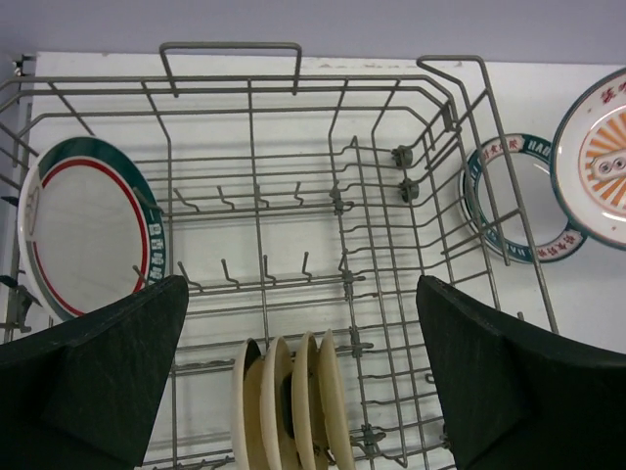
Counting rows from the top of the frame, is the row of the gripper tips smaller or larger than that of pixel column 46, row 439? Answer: smaller
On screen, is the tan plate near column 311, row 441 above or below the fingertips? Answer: below
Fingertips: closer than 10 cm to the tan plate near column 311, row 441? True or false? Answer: false
